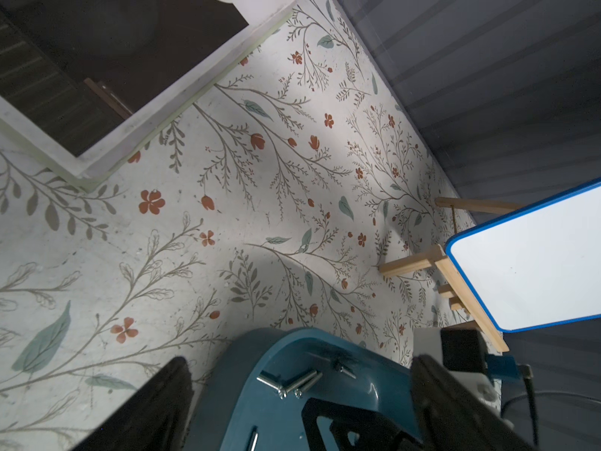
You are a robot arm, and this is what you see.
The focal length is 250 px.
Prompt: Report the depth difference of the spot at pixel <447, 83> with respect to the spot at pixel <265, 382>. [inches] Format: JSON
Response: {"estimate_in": 7.6}

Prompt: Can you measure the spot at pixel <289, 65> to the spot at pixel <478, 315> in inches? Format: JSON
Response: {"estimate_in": 13.9}

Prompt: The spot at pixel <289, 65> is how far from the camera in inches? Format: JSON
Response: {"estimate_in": 10.5}

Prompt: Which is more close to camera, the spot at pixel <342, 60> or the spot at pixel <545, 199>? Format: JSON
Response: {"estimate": "spot at pixel <545, 199>"}

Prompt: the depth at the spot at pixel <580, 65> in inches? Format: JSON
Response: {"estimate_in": 12.9}

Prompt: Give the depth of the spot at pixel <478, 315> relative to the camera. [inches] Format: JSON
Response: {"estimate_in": 12.5}

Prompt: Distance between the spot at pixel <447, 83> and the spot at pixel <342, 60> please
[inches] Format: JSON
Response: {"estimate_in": 7.7}

